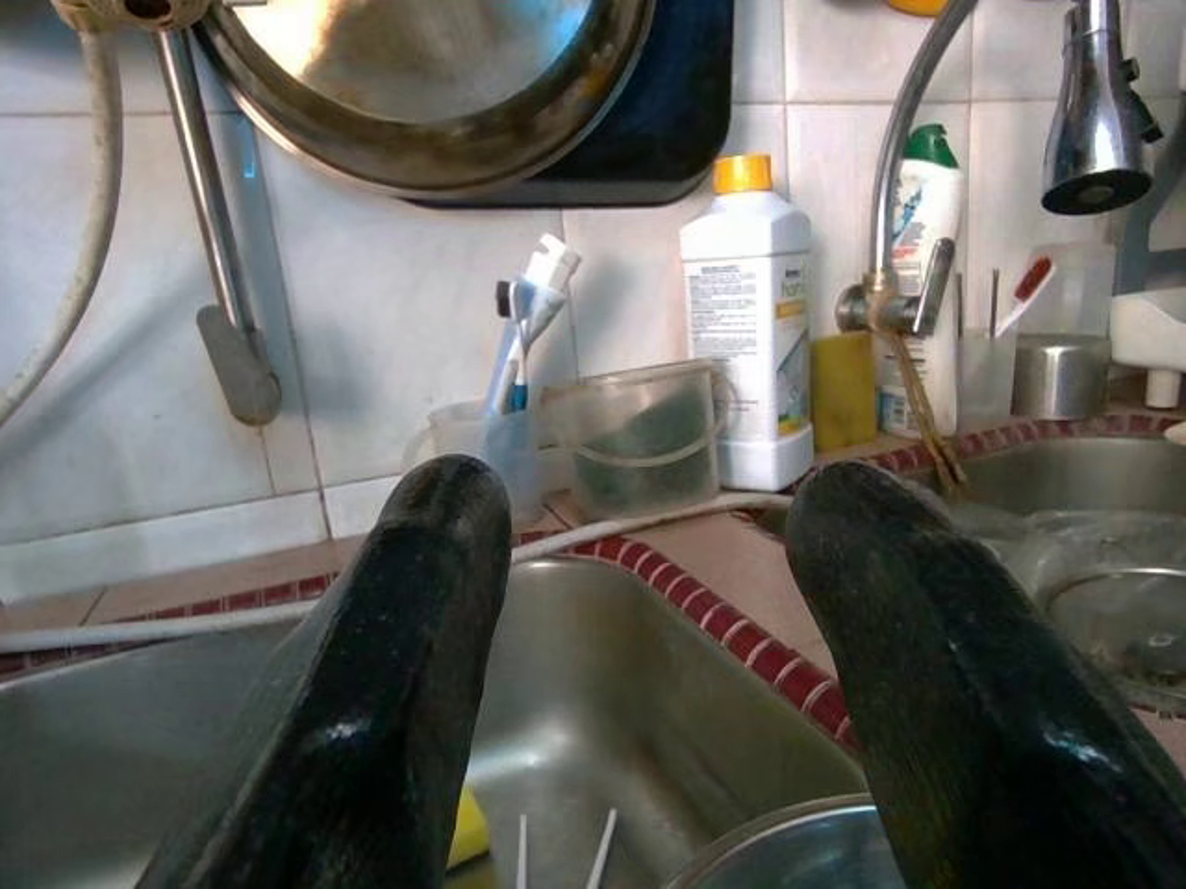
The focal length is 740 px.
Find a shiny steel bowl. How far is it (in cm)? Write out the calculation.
Position in the image: (410, 97)
Endpoints: (238, 99), (612, 99)
Span in the image = 612 - 238 = 374 px
Physical span ~ 22.0 cm
Distance from the camera = focal length * physical span / span in the image = 740 * 22.0 / 374 = 43.5 cm
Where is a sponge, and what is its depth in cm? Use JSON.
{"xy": [471, 834], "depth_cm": 41.2}
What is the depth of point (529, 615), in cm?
46.1
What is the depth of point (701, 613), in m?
0.372
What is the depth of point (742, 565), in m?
0.408
